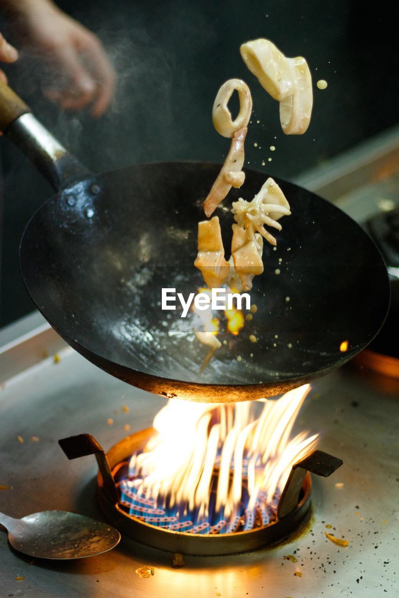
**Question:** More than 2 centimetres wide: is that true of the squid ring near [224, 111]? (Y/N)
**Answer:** Y

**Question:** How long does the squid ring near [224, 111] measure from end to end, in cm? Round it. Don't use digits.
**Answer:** Six centimetres

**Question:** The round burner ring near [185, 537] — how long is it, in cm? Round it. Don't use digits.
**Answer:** Nineteen centimetres

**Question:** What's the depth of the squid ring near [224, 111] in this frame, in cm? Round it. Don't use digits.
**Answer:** Ninety-three centimetres

